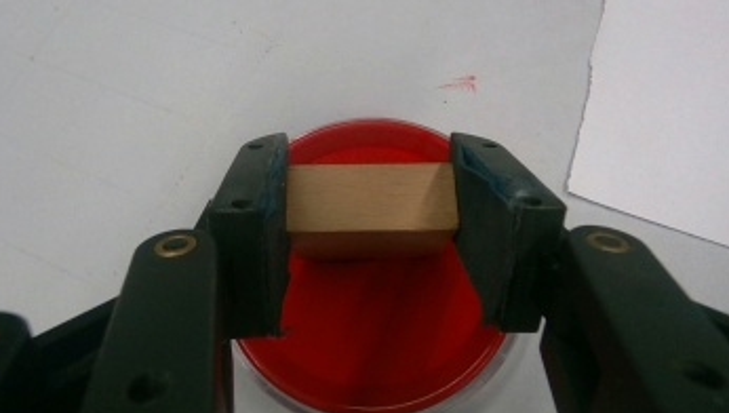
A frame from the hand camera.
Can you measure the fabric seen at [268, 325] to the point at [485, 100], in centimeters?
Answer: This photo doesn't show any fabric.
Give the pixel coordinates of the small wooden block.
Answer: [371, 201]
